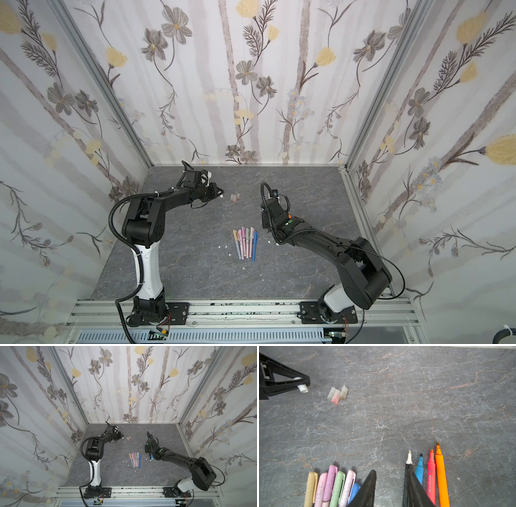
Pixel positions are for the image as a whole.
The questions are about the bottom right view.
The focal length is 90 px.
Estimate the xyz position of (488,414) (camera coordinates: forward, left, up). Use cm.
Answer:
(22.9, -24.8, 1.9)

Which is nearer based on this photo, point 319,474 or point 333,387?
point 319,474

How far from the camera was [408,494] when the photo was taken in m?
0.069

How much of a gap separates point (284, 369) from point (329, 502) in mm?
278

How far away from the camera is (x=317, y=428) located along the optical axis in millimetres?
233

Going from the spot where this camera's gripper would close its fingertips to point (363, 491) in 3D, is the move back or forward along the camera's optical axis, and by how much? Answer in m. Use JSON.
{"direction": "back", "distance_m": 0.025}

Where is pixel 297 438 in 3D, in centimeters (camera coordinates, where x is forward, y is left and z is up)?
(22.6, 23.2, -3.5)

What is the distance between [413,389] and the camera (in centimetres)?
26.5

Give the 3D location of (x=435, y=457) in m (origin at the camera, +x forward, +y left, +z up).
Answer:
(0.190, -0.094, -0.066)

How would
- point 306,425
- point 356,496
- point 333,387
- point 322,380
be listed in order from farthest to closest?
point 322,380 > point 333,387 > point 306,425 > point 356,496

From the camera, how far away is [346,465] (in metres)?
0.201

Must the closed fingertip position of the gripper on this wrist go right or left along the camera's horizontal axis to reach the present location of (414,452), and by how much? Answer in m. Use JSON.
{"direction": "right", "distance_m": 0.054}

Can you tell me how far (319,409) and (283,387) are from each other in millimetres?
74

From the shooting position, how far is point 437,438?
0.700ft

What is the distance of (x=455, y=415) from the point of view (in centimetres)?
23.2

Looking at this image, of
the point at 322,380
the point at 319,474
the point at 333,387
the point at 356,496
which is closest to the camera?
the point at 356,496

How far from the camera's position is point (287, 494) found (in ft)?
0.611

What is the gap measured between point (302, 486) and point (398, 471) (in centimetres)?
20.2

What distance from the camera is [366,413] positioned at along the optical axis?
0.798 feet

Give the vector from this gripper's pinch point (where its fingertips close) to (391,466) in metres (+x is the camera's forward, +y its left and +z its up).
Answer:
(0.102, -0.003, -0.036)

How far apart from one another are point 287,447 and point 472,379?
1.718 ft

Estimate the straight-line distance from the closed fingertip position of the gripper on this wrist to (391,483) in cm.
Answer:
11.1

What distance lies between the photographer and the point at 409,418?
0.767ft

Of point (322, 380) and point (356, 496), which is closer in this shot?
point (356, 496)

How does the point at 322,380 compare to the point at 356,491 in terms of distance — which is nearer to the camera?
the point at 356,491

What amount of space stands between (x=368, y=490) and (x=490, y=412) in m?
0.324

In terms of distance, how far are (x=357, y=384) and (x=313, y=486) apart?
25.4 centimetres
